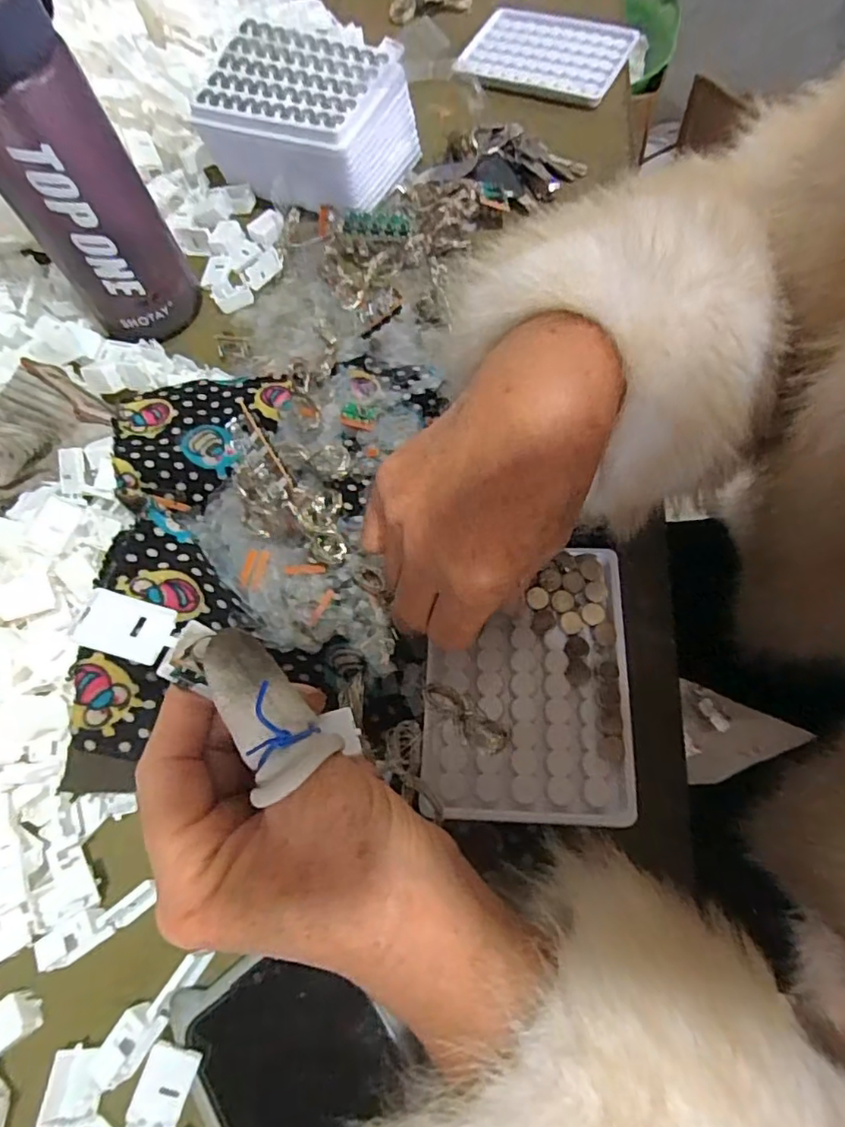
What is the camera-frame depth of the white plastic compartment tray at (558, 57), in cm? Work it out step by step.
Edge pixels: (468, 43), (625, 70)
Actual span parallel to the image plane: about 13.2 cm
Span in pixels = sqrt((625 - 468)^2 + (70 - 43)^2) = 159 px
Focal length: about 580 px
Distance from the camera = focal length * actual span / span in pixels = 580 * 13.2 / 159 = 48.2 cm
